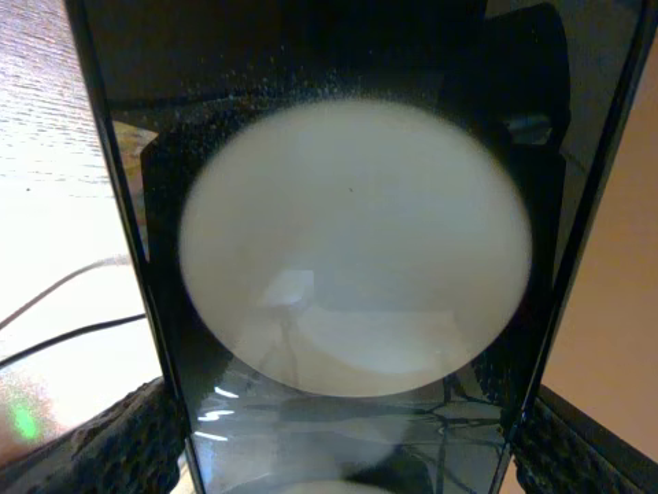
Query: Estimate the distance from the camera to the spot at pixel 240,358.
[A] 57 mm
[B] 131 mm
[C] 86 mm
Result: [C] 86 mm
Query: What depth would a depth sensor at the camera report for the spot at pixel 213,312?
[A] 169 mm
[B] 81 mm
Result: [B] 81 mm
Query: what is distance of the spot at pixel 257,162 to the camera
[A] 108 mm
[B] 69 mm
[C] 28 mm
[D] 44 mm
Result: [B] 69 mm
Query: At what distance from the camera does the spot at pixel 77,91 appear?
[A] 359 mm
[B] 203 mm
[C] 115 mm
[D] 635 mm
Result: [B] 203 mm
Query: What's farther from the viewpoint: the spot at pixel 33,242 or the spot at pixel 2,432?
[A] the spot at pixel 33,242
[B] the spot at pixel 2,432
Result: [B] the spot at pixel 2,432
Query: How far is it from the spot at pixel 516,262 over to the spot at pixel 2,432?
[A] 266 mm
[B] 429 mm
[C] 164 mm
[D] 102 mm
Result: [B] 429 mm
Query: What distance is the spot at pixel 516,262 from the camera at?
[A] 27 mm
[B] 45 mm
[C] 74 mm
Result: [C] 74 mm
